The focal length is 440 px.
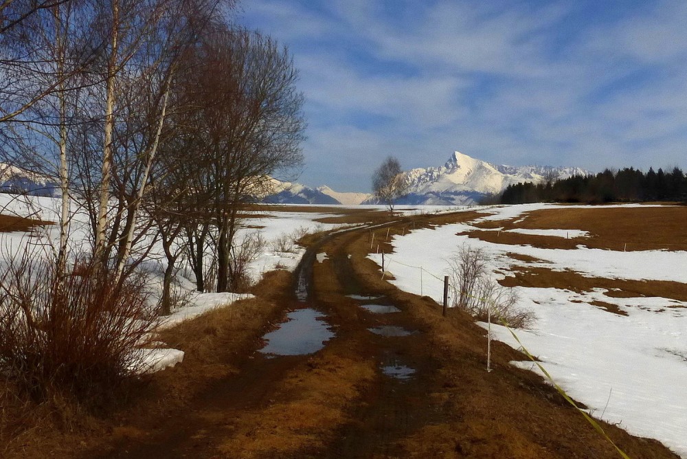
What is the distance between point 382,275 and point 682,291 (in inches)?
759

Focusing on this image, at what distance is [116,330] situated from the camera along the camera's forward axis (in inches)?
200

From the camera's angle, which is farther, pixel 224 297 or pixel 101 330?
pixel 224 297

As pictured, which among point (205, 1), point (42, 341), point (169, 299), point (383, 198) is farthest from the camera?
point (383, 198)

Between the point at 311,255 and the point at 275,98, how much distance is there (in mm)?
15745

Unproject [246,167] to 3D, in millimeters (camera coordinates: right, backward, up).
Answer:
(-3427, -15477, 2207)

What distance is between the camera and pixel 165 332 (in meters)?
8.86

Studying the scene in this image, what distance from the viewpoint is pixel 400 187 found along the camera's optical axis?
236ft

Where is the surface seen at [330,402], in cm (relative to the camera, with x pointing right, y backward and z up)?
(-20, -656, -261)

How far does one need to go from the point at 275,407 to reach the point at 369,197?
70873 mm

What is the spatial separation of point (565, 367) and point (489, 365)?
3.29 meters

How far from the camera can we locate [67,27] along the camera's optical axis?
5.89 meters

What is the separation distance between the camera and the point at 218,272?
54.9ft

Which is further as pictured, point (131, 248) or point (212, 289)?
point (212, 289)

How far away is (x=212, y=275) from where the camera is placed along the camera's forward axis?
57.7 feet

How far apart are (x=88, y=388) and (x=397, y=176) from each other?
6853cm

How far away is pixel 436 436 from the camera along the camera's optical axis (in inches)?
210

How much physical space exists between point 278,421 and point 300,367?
270cm

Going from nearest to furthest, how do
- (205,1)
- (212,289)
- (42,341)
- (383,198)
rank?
1. (42,341)
2. (205,1)
3. (212,289)
4. (383,198)

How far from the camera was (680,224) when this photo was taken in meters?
51.1

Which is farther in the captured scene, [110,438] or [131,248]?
[131,248]

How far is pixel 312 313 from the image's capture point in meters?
14.5

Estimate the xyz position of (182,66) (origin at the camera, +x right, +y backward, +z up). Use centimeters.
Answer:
(-295, -799, 299)
